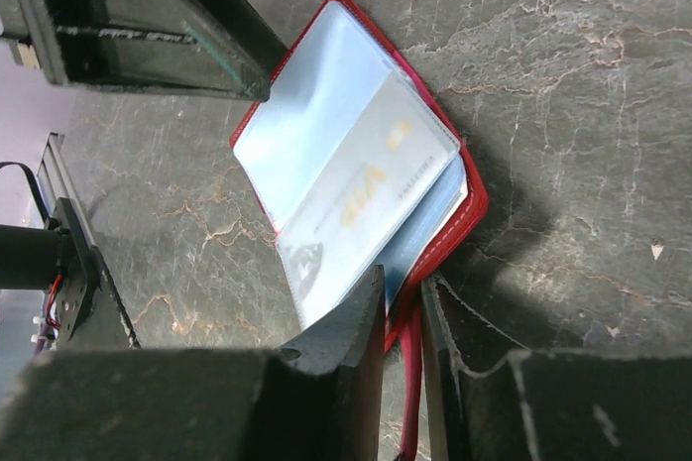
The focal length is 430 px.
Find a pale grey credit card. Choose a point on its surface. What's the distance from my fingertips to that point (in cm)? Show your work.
Where the fingertips would meet: pixel (402, 272), depth ≈ 15.0 cm
Pale grey credit card: pixel (399, 148), depth ≈ 15.6 cm
Forward = object depth - fingertip depth = 15.6 - 15.0 = 0.6 cm
Right of the fingertips ≈ -0.1 cm
Down from the fingertips ≈ -4.5 cm
Straight-line distance = sqrt(forward^2 + right^2 + down^2) = sqrt(0.6^2 + (-0.1)^2 + (-4.5)^2) = 4.5 cm
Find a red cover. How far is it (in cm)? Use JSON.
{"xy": [404, 316], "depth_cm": 14.6}
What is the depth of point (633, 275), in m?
0.113
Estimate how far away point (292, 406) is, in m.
0.041
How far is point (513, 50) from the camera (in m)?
0.147
